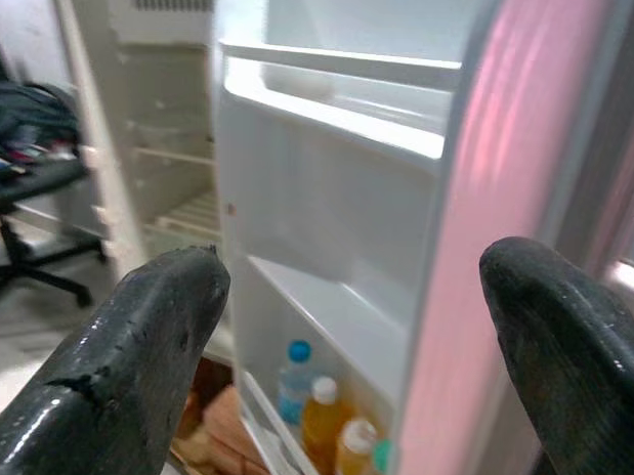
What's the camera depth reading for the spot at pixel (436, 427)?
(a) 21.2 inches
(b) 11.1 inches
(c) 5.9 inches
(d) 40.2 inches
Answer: b
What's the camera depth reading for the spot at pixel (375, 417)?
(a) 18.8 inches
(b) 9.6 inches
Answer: a
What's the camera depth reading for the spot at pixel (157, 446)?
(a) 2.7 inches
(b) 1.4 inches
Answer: a
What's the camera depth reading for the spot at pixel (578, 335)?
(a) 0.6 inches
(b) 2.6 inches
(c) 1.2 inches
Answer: b
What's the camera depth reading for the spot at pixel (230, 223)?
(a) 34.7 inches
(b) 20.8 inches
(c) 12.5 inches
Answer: b
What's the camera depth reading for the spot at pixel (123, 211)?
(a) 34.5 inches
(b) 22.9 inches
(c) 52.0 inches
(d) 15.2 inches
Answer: a
